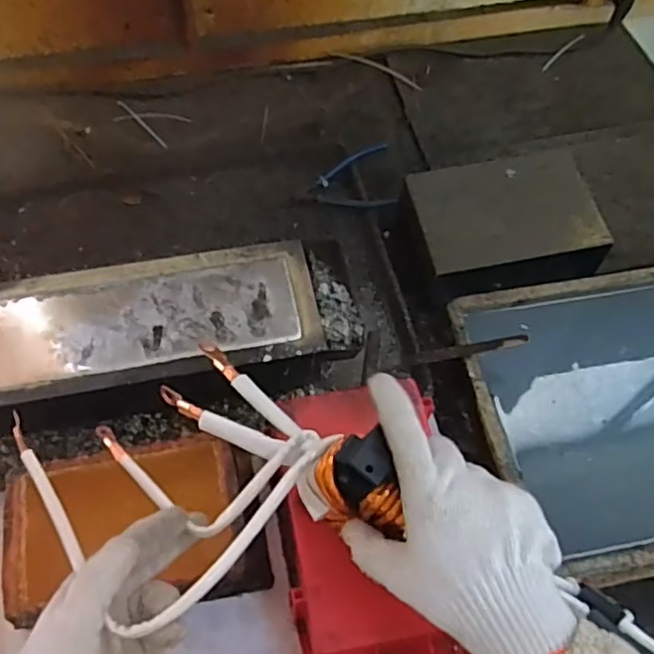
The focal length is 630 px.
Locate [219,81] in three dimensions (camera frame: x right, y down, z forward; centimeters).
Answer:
(-15.7, -35.5, 92.2)

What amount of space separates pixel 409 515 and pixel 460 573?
0.139ft

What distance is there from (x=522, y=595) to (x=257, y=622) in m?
0.308

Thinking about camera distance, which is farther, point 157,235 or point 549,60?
point 549,60

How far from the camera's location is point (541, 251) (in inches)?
27.93

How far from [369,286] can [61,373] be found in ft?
1.168

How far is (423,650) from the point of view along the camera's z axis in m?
0.471

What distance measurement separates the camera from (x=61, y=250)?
76.1 cm

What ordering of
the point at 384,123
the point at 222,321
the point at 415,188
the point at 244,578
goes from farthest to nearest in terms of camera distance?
the point at 384,123, the point at 415,188, the point at 222,321, the point at 244,578

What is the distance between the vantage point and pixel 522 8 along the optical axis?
1021 millimetres

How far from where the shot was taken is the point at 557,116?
3.111ft

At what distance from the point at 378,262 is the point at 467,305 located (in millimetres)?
137

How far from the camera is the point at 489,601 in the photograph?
12.97 inches

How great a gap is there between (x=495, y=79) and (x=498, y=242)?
401 millimetres

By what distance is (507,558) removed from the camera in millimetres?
339

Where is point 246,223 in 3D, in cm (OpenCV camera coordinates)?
(-10.0, -12.9, 78.7)

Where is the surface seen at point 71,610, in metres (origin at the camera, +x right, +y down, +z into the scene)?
(-0.143, 0.159, 0.341)

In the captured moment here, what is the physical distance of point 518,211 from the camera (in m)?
0.738

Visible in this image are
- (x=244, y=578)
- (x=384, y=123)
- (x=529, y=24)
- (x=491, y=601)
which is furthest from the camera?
(x=529, y=24)

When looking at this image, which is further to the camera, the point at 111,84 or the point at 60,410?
the point at 111,84

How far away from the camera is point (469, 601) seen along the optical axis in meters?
0.332

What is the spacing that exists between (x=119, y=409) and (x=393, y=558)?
0.388 meters

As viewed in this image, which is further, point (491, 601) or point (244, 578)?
point (244, 578)
